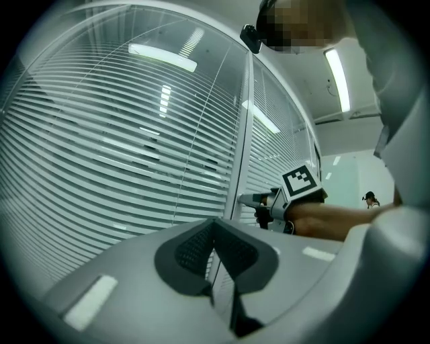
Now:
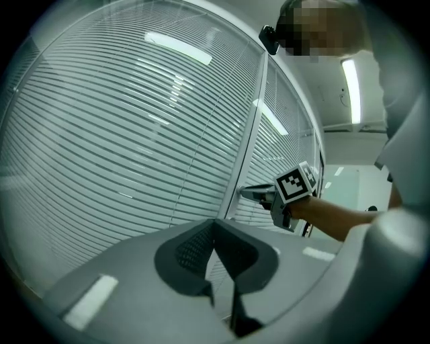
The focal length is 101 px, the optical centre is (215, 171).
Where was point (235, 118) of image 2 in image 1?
[226, 122]
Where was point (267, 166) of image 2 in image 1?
[264, 166]
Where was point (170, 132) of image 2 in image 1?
[162, 142]
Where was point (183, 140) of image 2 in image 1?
[175, 149]
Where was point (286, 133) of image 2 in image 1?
[278, 130]
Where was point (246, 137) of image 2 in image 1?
[240, 140]
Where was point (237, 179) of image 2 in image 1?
[237, 184]
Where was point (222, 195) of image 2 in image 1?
[221, 201]
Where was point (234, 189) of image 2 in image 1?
[233, 193]
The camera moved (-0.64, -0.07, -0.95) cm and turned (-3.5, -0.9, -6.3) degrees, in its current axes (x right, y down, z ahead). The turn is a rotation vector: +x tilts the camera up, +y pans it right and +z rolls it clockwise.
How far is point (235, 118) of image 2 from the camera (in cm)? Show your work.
Same point in image 1: (226, 122)
Lens distortion: small
Without the rotation = (226, 122) rotated by (3.5, 0.9, 6.3) degrees = (234, 116)
Disparity in y = 116 − 118 = -2 px, too small to triangulate
Depth ≈ 36.3 cm
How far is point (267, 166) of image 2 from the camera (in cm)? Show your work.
Same point in image 1: (264, 166)
Lens distortion: small
Without the rotation = (264, 166) rotated by (3.5, 0.9, 6.3) degrees = (267, 165)
Disparity in y = 165 − 166 = -1 px, too small to triangulate
Depth ≈ 46.1 cm
